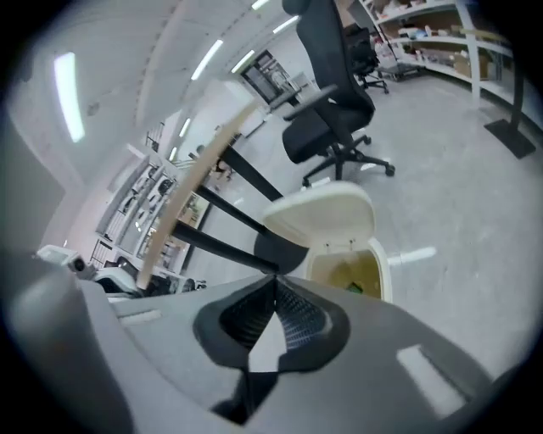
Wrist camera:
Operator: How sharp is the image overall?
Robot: Somewhat soft and blurry
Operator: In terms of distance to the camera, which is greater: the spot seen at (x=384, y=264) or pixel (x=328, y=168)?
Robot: pixel (x=328, y=168)
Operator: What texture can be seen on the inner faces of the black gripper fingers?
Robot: They have a ribbed, ridged texture.
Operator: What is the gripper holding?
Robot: Nothing
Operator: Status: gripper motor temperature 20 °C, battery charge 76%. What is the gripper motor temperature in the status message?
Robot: 20 °C
